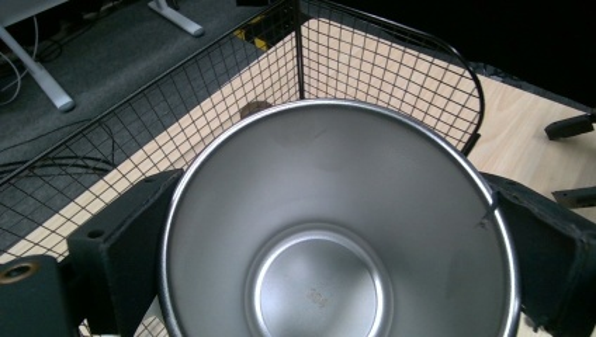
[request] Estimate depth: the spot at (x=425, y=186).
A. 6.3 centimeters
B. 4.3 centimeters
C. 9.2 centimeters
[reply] C
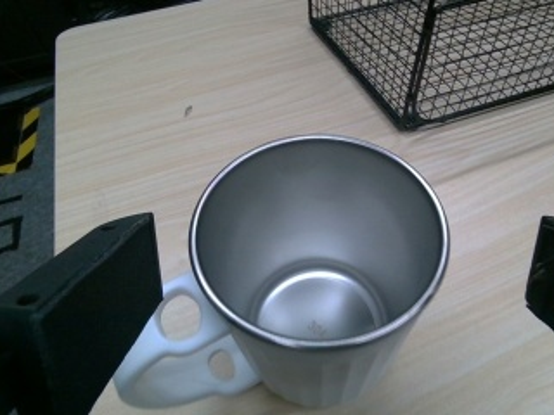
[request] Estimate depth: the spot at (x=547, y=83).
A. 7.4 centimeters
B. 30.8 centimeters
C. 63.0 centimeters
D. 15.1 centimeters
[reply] B
